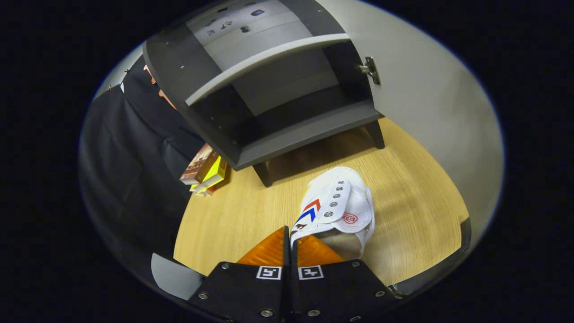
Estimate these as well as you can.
Query: How far does the camera sit from the cabinet @ (269,112) (inches)? Round it. Write NOT_FOUND for anything that's not in the picture.
Result: Around 20 inches.
